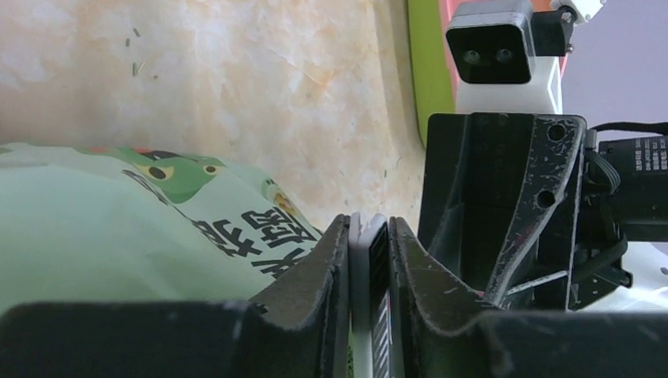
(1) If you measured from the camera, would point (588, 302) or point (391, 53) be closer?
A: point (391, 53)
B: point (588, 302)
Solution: B
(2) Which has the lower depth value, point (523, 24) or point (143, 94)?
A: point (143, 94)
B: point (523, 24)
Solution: B
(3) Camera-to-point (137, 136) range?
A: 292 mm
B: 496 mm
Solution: A
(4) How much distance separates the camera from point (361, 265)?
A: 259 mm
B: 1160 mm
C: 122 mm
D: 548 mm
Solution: C
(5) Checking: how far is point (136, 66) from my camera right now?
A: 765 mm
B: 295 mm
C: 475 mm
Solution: B
